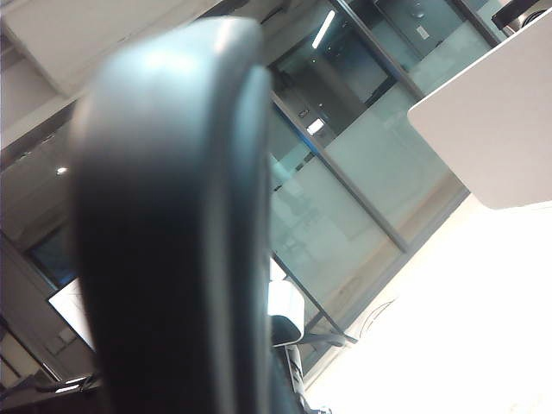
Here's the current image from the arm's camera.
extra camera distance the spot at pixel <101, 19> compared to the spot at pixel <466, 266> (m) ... 1.1
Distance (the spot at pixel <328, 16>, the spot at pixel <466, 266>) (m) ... 2.7
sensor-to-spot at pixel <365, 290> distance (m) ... 2.8
